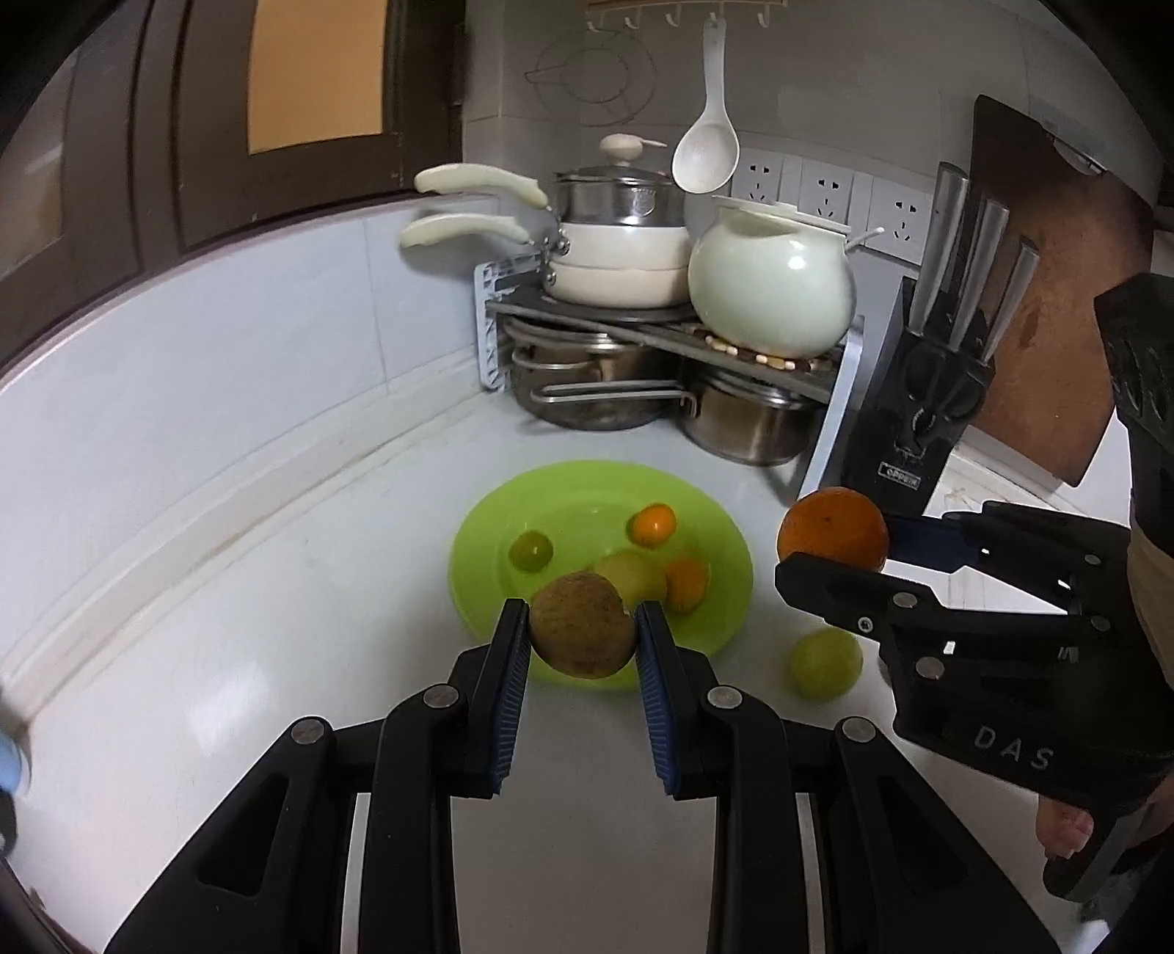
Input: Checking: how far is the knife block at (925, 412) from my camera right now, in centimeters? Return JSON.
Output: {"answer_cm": 28.5}
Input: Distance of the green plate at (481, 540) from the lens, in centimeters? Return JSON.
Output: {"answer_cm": 34.0}
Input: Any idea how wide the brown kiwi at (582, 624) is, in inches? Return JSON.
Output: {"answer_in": 0.9}
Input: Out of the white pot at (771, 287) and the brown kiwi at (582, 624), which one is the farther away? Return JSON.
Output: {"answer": "white pot"}
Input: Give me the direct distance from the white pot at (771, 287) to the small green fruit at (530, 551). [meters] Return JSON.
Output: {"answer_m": 0.274}
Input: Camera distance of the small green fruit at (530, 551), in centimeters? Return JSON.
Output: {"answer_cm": 32.0}
